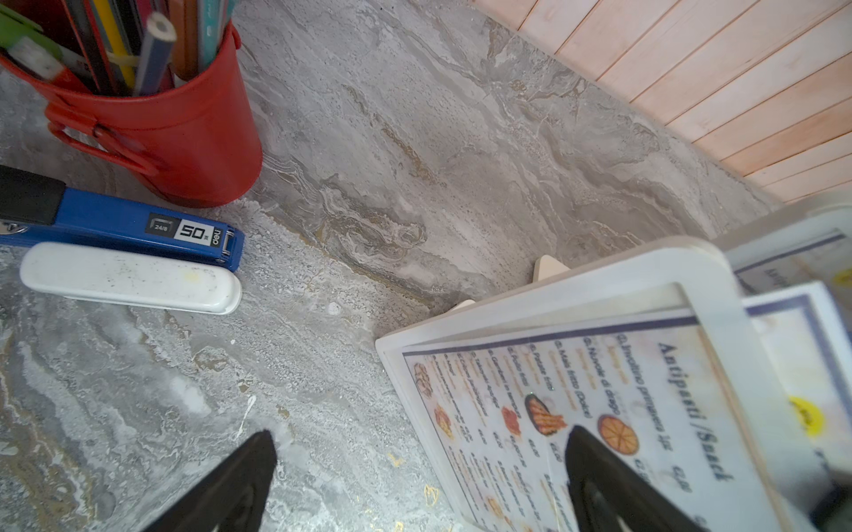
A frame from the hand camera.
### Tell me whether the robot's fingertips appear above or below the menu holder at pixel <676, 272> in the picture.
Below

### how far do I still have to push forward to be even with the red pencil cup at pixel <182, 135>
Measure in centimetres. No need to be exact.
Approx. 11 cm

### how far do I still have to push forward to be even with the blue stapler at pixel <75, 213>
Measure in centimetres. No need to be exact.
Approx. 10 cm

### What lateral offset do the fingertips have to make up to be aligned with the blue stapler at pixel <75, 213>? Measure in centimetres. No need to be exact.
Left by 20 cm

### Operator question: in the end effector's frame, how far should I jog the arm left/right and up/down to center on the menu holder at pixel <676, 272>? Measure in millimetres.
Right by 66 mm and up by 53 mm

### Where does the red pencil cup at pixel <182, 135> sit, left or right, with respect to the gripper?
Left

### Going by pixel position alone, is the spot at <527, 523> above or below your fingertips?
Below

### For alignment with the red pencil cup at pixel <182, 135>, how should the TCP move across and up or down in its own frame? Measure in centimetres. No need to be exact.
Left by 13 cm and up by 8 cm

